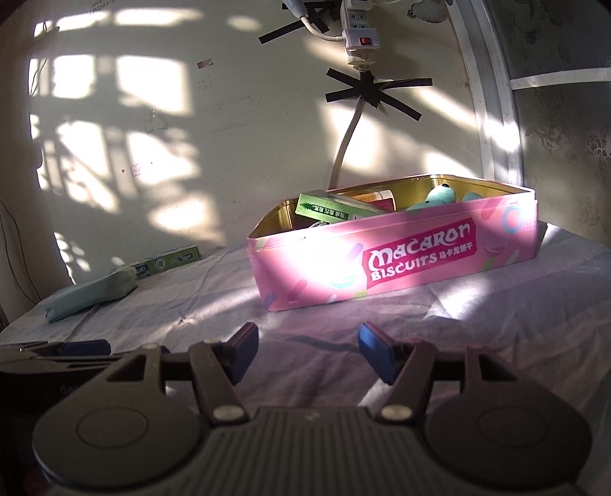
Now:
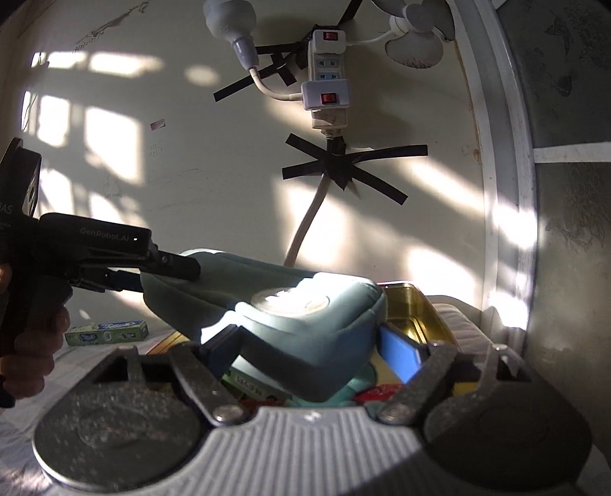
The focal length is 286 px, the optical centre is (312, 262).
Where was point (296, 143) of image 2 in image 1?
[335, 75]
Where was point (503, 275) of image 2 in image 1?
[499, 172]
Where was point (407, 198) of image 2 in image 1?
[421, 116]
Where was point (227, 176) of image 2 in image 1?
[278, 101]
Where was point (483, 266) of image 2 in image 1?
[481, 168]
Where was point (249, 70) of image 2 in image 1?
[300, 18]
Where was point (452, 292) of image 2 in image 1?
hidden
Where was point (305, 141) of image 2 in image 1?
[342, 73]
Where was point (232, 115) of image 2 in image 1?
[278, 54]
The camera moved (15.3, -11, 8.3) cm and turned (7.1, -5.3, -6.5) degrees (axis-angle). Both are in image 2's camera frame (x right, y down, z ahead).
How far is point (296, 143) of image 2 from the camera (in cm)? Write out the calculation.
Same point in image 1: (335, 75)
Lens distortion: too large to triangulate
Estimated depth ~ 42.4 cm
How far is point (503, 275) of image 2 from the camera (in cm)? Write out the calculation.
Same point in image 1: (499, 172)
Lens distortion: too large to triangulate
Estimated depth ~ 41.2 cm
